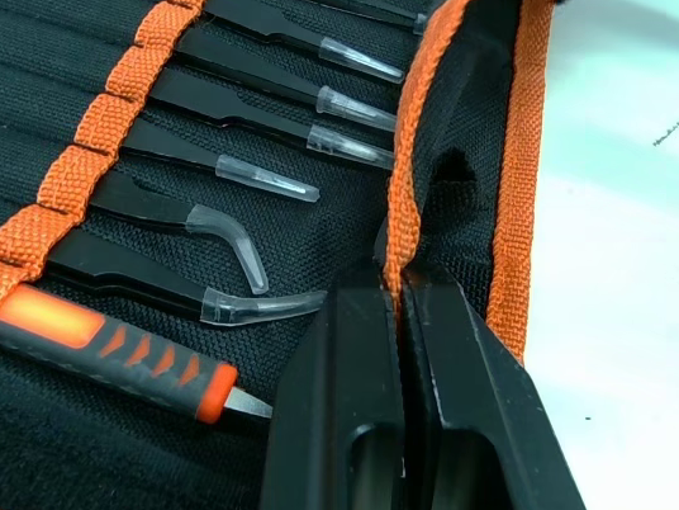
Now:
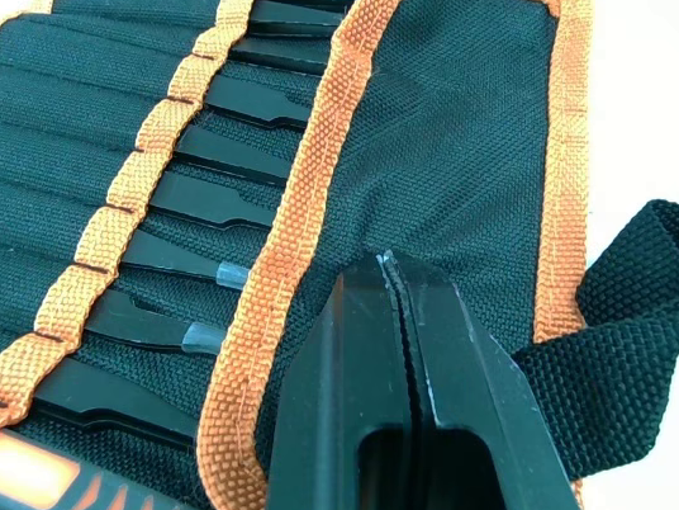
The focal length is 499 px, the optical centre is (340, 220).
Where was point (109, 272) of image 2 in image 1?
[110, 154]
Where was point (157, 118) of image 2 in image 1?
[157, 17]
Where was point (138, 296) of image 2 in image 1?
[139, 179]
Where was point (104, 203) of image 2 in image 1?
[103, 90]
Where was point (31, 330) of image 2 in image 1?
[33, 202]
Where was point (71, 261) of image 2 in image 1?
[71, 142]
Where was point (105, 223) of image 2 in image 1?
[106, 109]
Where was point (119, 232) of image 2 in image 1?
[121, 118]
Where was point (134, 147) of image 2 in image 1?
[133, 42]
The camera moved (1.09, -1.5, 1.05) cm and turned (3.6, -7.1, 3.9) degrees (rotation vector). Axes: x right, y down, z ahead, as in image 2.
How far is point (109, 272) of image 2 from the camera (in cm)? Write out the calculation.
In image 1: (110, 154)
Lens distortion: small
Without the rotation = (110, 154) rotated by (-3.6, 7.1, -3.9) degrees = (180, 201)
Parallax in x = 180 − 109 = 71 px
Pixels from centre = 180 − 340 = -160 px
Depth = (focal length × move right − pixels from centre × move ahead) ÷ parallax = (499 × 1.09 − (-160) × 1.05) ÷ 71 = (543.91 − (-168)) ÷ 71 = 711.91 ÷ 71 = 10.0 cm
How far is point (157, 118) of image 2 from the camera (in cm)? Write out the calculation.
In image 1: (157, 17)
Lens distortion: small
Without the rotation = (157, 17) rotated by (-3.6, 7.1, -3.9) degrees = (216, 69)
Parallax in x = 216 − 157 = 59 px
Pixels from centre = 216 − 340 = -124 px
Depth = (focal length × move right − pixels from centre × move ahead) ÷ parallax = (499 × 1.09 − (-124) × 1.05) ÷ 59 = (543.91 − (-130.2)) ÷ 59 = 674.11 ÷ 59 = 11.4 cm
